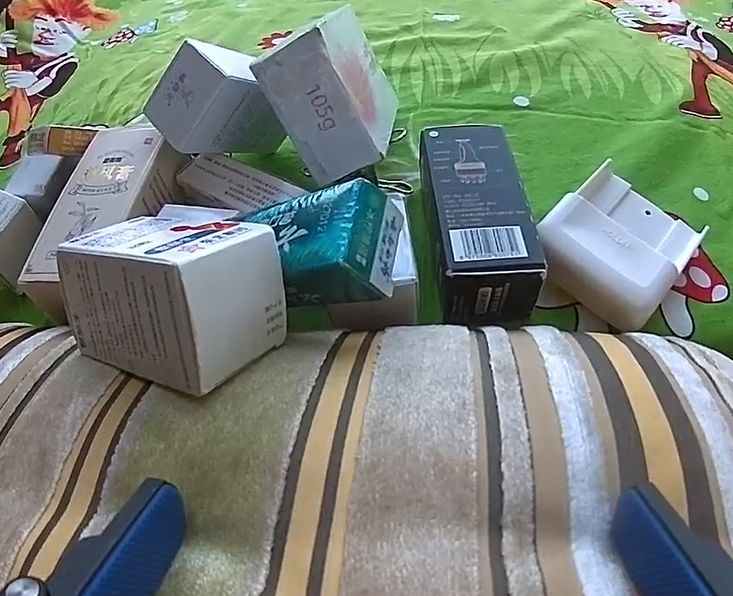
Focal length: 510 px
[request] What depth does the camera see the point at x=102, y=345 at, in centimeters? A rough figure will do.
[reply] 15 centimeters.
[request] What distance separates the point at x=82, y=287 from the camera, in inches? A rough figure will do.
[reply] Approximately 6 inches.
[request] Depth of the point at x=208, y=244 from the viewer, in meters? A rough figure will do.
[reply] It's about 0.14 meters away.
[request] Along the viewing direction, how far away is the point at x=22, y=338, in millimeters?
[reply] It's roughly 169 millimeters from the lens.
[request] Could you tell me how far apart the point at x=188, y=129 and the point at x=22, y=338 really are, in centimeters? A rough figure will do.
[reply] Roughly 11 centimeters in a straight line.
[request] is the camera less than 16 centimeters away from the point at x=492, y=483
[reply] yes
